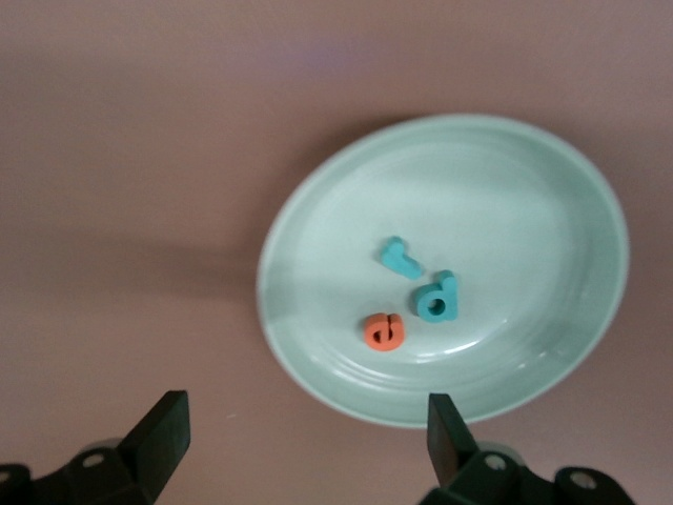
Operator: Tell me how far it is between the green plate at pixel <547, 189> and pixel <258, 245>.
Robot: ~16 centimeters
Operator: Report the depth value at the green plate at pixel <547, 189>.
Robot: The depth is 21 centimeters.
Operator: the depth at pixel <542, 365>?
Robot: About 26 centimeters.
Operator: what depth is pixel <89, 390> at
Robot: It's roughly 30 centimeters from the lens.
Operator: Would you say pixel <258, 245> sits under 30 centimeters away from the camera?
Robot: Yes
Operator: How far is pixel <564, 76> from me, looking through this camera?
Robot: Roughly 20 centimeters.
